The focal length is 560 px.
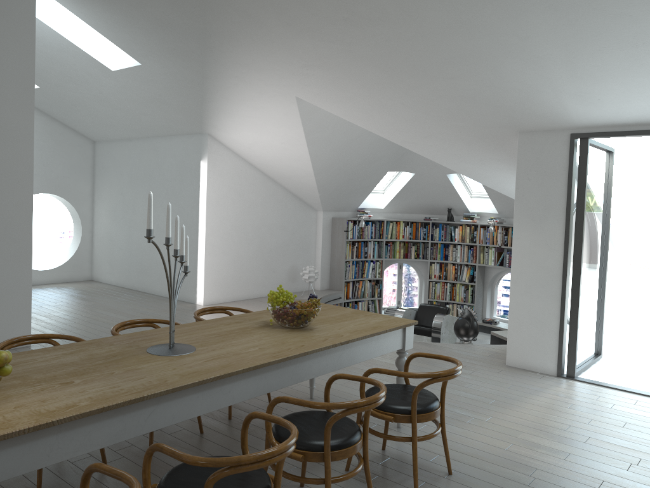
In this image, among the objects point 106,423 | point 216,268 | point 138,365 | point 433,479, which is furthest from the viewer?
point 216,268

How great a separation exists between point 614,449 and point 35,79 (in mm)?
8689

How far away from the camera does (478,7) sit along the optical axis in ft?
14.2

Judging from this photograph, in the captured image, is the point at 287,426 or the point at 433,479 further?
the point at 433,479

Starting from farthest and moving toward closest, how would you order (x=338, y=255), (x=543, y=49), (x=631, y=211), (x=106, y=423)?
(x=631, y=211) → (x=338, y=255) → (x=543, y=49) → (x=106, y=423)

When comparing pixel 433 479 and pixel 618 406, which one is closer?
pixel 433 479

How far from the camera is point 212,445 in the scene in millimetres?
3744

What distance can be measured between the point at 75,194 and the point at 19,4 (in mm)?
5157

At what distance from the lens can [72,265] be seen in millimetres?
10409

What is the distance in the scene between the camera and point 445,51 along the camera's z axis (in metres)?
4.96

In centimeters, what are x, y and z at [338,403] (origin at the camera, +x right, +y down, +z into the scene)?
(6, 81, 260)

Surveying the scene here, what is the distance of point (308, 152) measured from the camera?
315 inches

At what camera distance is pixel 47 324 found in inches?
276

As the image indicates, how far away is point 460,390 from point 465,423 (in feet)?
2.58

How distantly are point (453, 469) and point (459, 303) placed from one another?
24.9ft

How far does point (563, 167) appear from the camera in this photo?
5559 mm

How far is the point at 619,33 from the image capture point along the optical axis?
13.7 feet

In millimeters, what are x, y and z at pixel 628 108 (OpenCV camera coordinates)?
(2675, -1039, 4956)

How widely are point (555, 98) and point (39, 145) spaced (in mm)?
8504

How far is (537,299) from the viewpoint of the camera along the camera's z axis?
5.73m

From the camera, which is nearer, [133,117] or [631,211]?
[133,117]

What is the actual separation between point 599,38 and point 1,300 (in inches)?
236

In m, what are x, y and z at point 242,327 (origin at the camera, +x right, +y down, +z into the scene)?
(-0.54, 0.66, 3.72)
